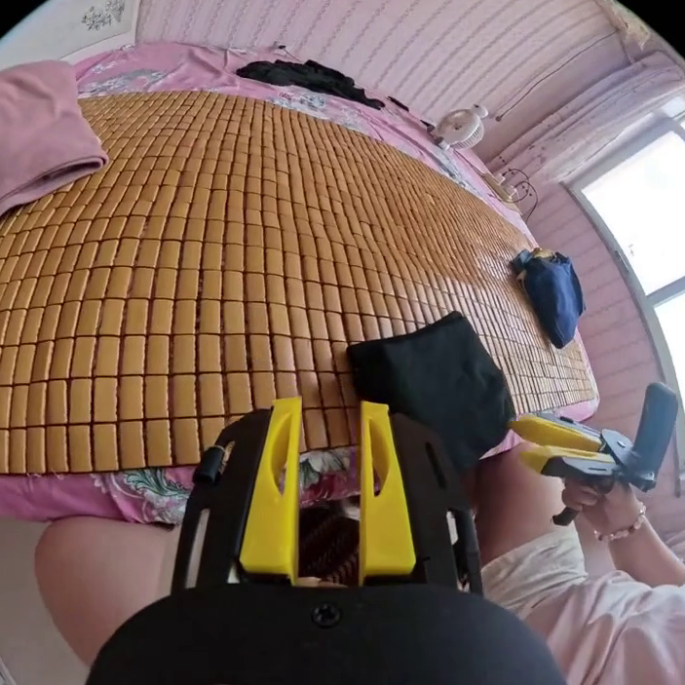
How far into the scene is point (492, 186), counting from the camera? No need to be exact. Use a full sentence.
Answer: Relative to the camera, point (492, 186) sits at a depth of 52 in.
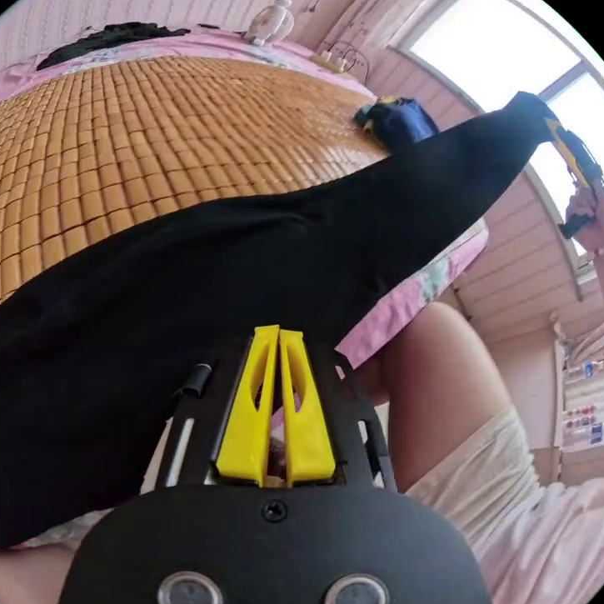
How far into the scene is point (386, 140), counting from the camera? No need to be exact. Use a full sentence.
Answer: Relative to the camera, point (386, 140) sits at a depth of 22 in.
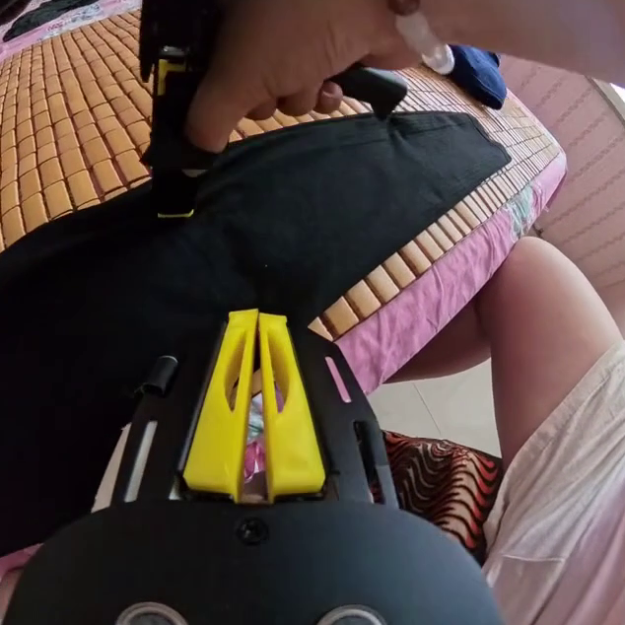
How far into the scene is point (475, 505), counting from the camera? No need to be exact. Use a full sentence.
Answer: Relative to the camera, point (475, 505) sits at a depth of 8 in.
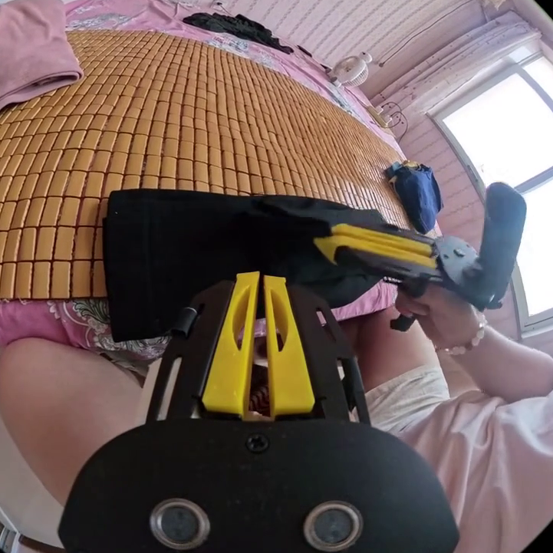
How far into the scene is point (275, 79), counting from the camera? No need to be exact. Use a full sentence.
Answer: Relative to the camera, point (275, 79) sits at a depth of 23 in.
